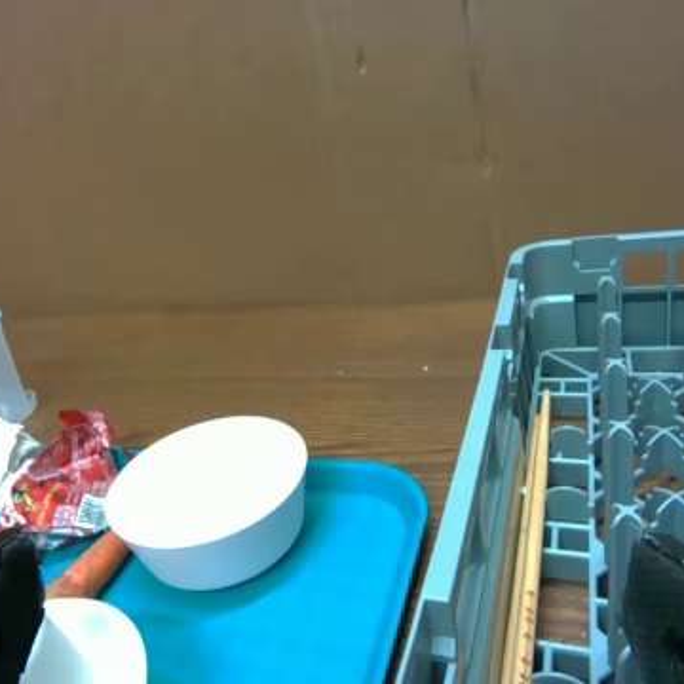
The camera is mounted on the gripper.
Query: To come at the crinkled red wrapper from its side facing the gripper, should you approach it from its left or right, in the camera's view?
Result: Right.
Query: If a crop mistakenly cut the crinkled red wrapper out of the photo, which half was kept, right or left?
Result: Right.
